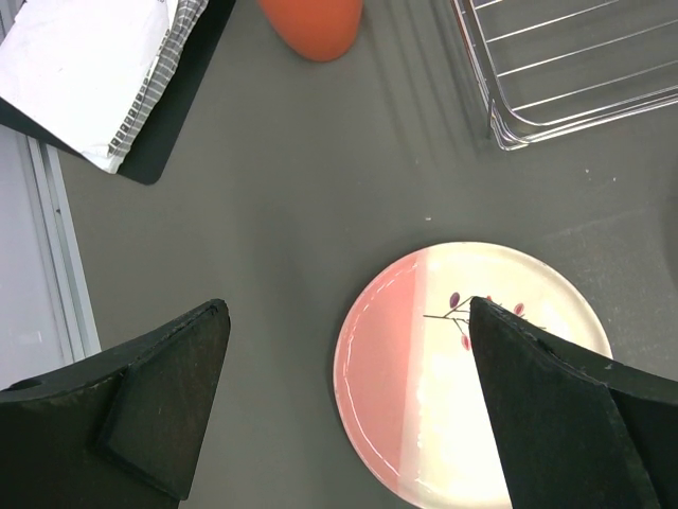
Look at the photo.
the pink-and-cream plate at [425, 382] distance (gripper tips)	20.4 cm.
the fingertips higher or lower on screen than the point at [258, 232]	Lower.
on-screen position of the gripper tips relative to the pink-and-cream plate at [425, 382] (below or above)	Above.
